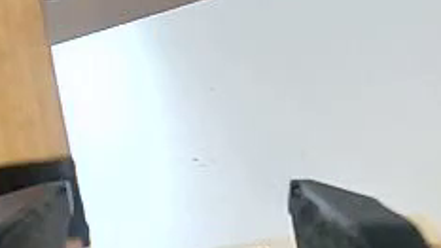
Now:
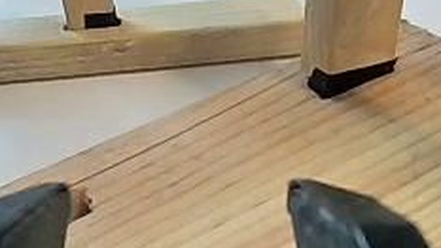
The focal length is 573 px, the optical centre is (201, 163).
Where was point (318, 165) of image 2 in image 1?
out of view
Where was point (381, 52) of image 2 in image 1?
out of view
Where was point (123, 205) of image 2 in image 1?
out of view
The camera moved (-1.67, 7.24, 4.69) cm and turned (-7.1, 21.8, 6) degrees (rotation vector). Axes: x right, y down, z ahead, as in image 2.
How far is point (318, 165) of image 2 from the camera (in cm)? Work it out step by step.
In image 1: out of view, so can't triangulate
Depth ≈ 19.2 cm
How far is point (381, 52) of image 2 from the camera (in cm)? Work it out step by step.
In image 1: out of view, so can't triangulate
Depth ≈ 22.0 cm
